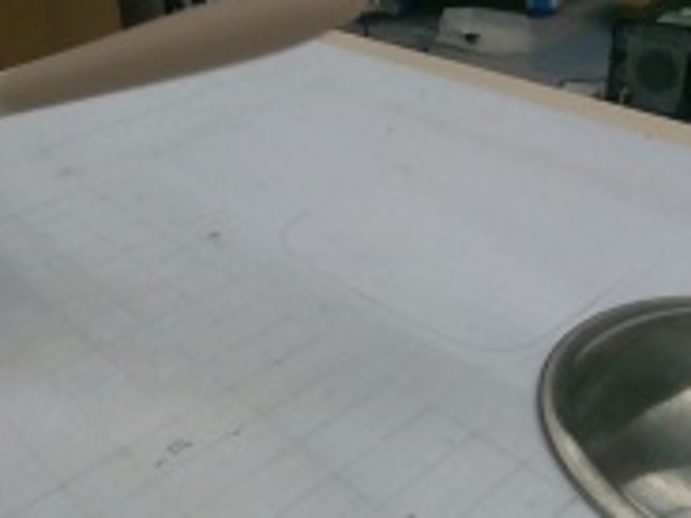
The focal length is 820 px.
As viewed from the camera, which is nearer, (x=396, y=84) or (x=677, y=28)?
(x=396, y=84)

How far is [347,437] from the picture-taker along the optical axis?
283 mm

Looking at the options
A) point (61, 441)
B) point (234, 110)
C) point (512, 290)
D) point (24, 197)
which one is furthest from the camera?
point (234, 110)

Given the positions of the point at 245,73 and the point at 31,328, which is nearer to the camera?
the point at 31,328

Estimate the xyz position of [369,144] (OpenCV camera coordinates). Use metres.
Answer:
(0.013, -0.069, 0.495)

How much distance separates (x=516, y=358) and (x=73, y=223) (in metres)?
0.24

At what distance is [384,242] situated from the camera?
1.302 ft

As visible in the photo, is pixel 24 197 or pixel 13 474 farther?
pixel 24 197

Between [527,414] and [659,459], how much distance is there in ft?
0.14

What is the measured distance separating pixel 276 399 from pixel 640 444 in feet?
0.41

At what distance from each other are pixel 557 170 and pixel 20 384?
29.9 centimetres

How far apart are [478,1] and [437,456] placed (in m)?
2.96

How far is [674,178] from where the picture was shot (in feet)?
1.46

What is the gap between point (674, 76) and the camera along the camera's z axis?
64.93 inches

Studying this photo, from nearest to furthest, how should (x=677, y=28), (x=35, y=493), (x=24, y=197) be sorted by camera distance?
(x=35, y=493) → (x=24, y=197) → (x=677, y=28)

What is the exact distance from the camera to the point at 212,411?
0.30m

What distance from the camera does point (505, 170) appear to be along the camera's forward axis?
459 mm

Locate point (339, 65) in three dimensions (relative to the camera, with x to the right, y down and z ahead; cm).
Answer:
(-0.6, -14.5, 61.6)

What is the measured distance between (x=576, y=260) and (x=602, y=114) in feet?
0.57

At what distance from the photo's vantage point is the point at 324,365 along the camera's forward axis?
0.32 meters

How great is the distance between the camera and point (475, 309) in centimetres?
34.8

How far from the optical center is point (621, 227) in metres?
0.40

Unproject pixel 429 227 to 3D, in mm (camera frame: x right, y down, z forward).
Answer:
(40, -16, 408)
